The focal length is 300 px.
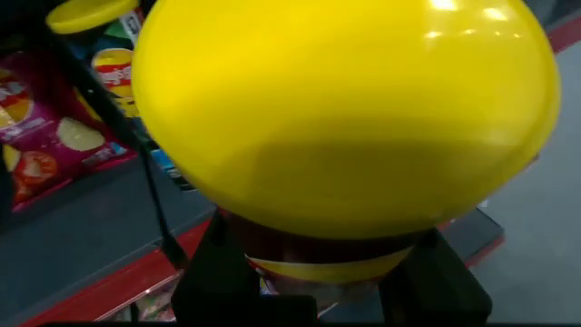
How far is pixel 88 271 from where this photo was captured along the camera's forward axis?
302 millimetres

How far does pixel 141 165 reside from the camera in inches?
16.12

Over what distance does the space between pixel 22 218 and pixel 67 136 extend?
127 millimetres

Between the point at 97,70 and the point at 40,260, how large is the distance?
240mm

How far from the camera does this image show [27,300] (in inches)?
11.58

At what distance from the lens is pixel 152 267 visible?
0.995 ft

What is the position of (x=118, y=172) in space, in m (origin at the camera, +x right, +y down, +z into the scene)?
(-0.246, 0.004, 0.411)

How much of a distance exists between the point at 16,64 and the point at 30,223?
0.20 m

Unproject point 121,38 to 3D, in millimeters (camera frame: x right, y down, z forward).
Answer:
(-131, -100, 222)

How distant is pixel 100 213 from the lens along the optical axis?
360 millimetres

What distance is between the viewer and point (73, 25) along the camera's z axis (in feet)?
0.70

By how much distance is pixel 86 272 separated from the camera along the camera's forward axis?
0.30m

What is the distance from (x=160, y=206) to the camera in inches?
13.56

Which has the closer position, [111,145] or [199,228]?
[199,228]

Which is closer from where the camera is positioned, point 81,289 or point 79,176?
point 81,289

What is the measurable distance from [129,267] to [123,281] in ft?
0.05

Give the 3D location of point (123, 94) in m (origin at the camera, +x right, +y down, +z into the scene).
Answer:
(-0.146, -0.064, 0.251)

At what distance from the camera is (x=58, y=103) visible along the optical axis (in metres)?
0.38

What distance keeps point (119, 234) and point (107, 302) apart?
0.229 feet

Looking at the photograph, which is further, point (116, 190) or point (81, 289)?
point (116, 190)

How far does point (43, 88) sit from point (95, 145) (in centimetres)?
9.0
